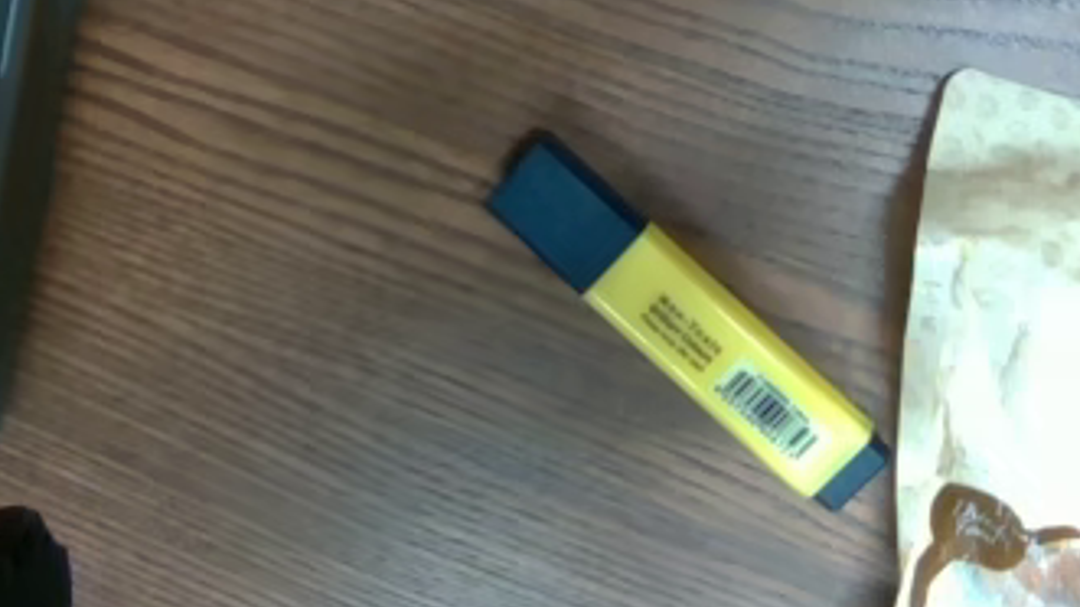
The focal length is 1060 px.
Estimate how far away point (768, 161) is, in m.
0.262
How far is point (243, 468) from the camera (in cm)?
28.6
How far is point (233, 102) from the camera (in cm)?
27.2
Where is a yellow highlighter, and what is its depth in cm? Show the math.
Location: (575, 223)
Edges: (513, 164), (862, 483)
Span in pixels = sqrt((862 - 513)^2 + (483 - 164)^2) = 473 px
Physical span: about 11.4 cm
Distance = focal length * physical span / span in pixels = 1060 * 11.4 / 473 = 25.5 cm
